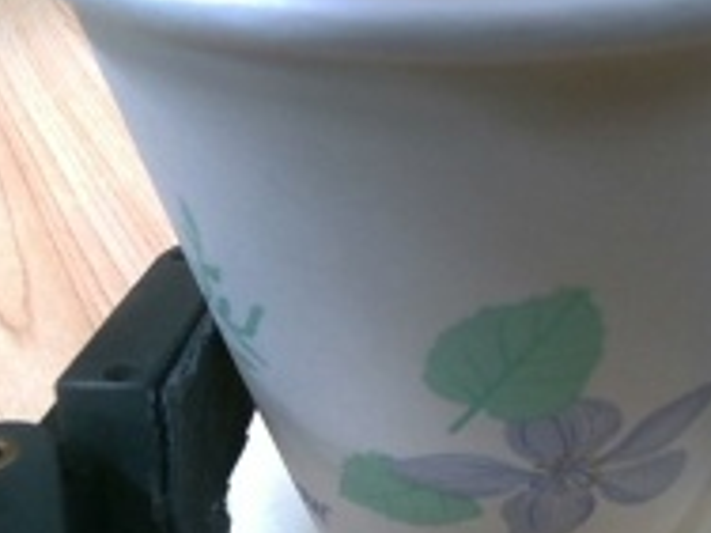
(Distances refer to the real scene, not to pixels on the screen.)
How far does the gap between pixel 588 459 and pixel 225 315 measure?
0.100 feet

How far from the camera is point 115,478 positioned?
72 mm

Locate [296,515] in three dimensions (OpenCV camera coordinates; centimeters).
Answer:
(-0.8, 3.5, 11.9)

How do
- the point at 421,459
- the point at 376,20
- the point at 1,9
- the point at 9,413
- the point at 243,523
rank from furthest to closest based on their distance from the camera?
the point at 1,9 → the point at 9,413 → the point at 243,523 → the point at 421,459 → the point at 376,20

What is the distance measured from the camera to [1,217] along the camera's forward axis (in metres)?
0.190

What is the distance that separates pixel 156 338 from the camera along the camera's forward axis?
77mm

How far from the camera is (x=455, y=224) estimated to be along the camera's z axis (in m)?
0.046

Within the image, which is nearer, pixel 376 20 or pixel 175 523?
pixel 376 20

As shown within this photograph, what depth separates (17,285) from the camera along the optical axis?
0.577ft

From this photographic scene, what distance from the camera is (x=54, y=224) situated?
0.611ft

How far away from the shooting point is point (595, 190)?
4.3cm

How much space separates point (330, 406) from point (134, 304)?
0.029 meters

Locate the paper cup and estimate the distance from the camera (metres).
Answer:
(512,323), 0.051 metres

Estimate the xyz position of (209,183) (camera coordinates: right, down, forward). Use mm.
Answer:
(-9, -5, 51)

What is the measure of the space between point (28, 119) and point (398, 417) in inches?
7.11

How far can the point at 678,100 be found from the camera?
1.55 inches

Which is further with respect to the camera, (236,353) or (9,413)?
(9,413)
